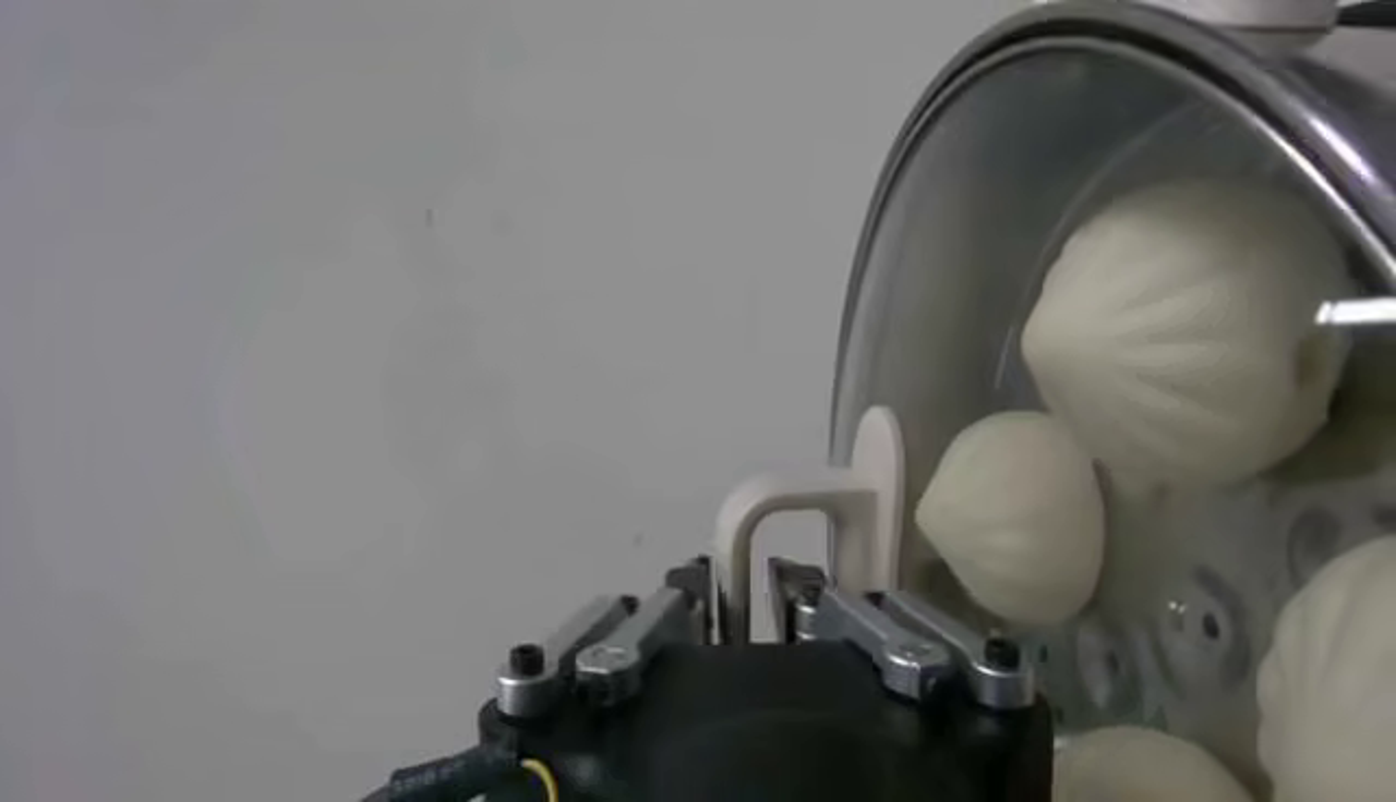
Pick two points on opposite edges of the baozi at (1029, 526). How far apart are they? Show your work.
Physical size ~ 6.7 cm
Edges: (953, 441), (1092, 595)
Size in the image = sqrt((1092 - 953)**2 + (595 - 441)**2) = 207 px
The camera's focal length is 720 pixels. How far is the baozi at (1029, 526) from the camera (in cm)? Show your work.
Distance = focal length * physical size / size in the image = 720 * 6.7 / 207 = 23.3 cm
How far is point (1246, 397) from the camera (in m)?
0.147
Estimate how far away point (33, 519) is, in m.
0.485
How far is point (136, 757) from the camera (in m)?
0.512
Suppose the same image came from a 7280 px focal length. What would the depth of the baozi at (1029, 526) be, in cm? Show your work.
Distance = focal length * physical size / size in the image = 7280 * 6.7 / 207 = 235.6 cm
